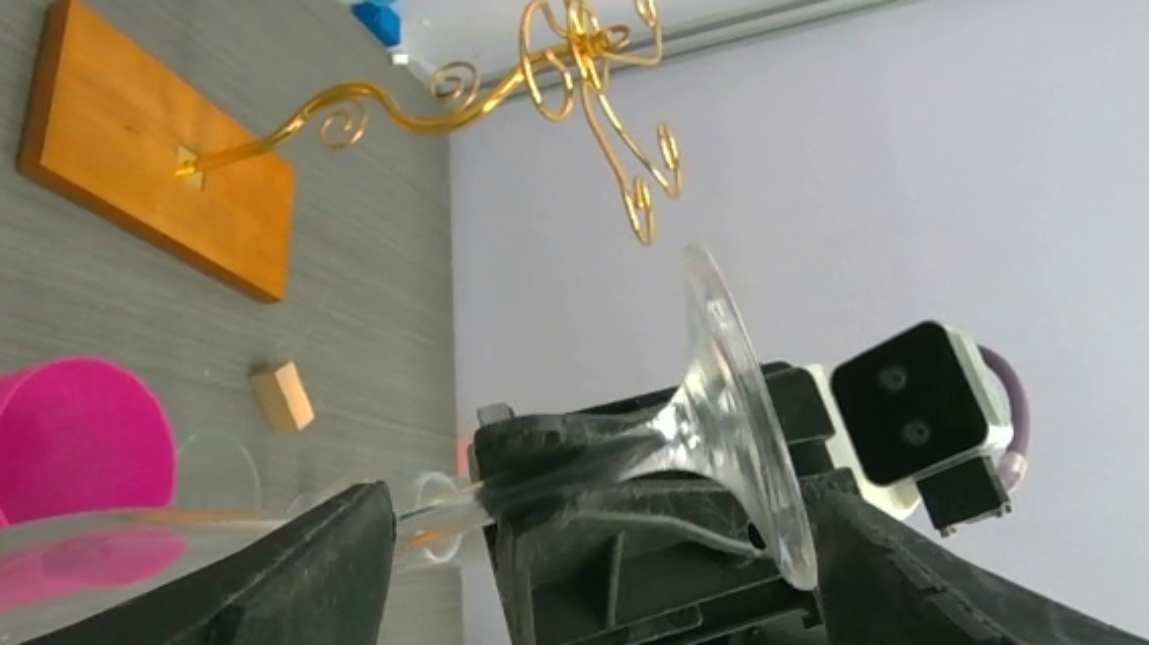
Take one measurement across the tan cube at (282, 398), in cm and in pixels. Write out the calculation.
Real size ≈ 5.0 cm
Edge pixels: (272, 371), (295, 432)
Size in pixels = sqrt((295 - 272)^2 + (432 - 371)^2) = 65 px
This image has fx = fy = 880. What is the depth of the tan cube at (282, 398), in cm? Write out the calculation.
Distance from the camera = focal length * real size / size in pixels = 880 * 5.0 / 65 = 67.7 cm
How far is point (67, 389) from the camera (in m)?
0.359
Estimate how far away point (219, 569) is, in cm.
10.3
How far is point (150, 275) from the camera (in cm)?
58.9
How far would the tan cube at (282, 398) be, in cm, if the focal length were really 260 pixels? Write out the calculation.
Distance from the camera = focal length * real size / size in pixels = 260 * 5.0 / 65 = 20.0 cm
